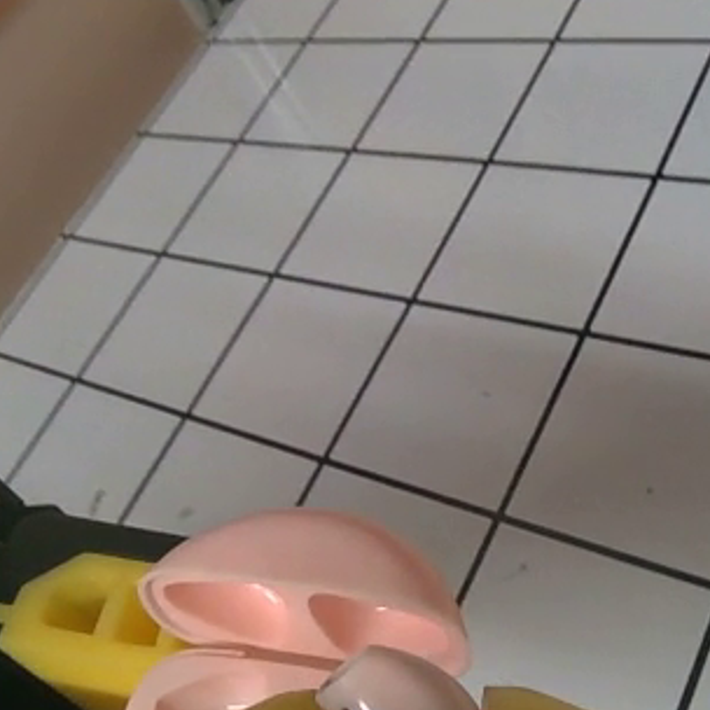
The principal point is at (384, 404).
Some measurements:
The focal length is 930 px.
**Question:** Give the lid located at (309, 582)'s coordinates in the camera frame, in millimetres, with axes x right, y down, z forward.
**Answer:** [-10, 23, 120]

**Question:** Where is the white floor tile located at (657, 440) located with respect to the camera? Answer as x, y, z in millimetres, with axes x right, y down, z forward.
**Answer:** [117, 15, 395]

